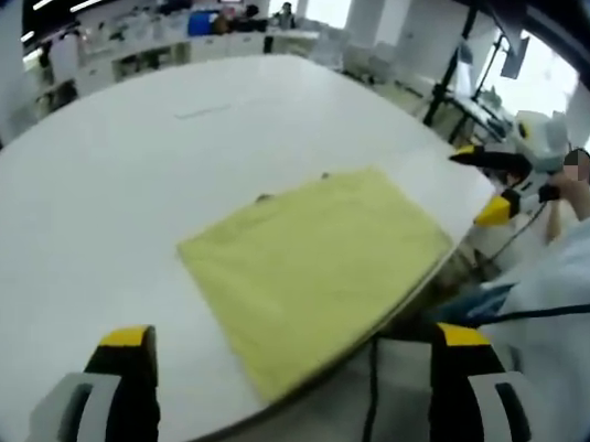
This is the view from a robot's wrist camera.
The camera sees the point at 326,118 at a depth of 558 mm.
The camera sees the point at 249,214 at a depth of 317 mm.
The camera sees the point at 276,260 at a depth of 277 mm.
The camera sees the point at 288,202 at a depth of 343 mm.
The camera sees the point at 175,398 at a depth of 158 mm.
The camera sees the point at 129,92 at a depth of 593 mm.
